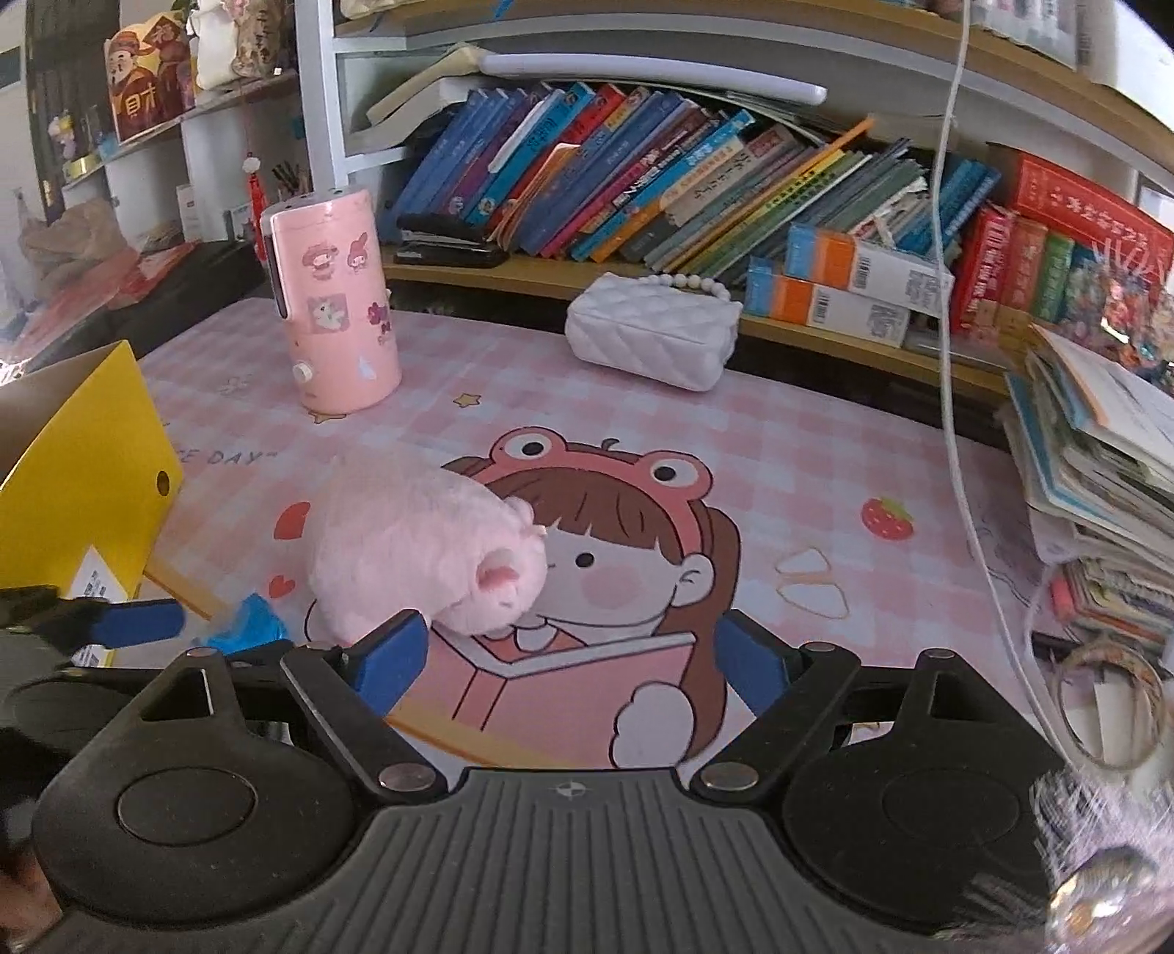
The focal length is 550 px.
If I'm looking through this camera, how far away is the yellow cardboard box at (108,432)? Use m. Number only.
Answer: 0.241
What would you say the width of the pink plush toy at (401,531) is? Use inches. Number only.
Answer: 2.8
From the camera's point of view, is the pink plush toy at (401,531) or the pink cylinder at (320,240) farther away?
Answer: pink cylinder
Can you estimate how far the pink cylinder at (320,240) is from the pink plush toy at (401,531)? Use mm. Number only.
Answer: 228
